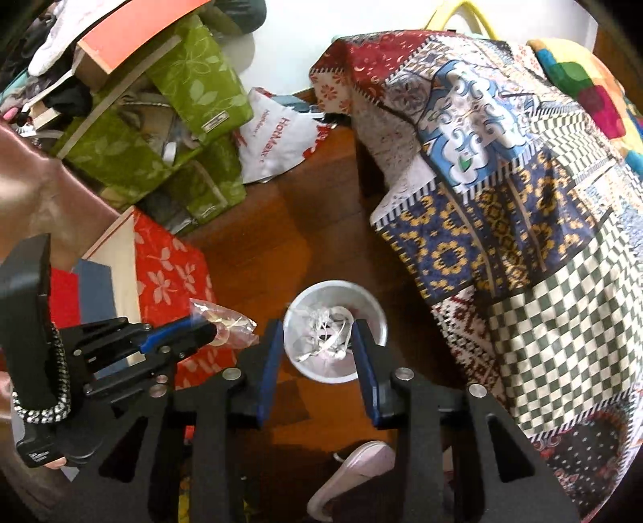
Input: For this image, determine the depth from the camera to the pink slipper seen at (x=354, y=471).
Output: Around 15.4 inches.
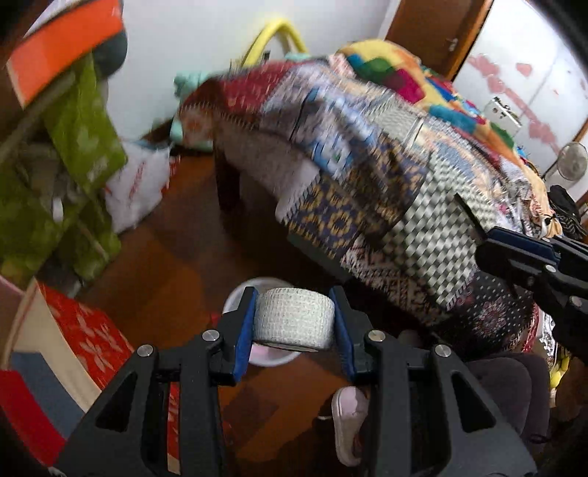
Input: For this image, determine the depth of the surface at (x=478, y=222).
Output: Around 12.2 inches.
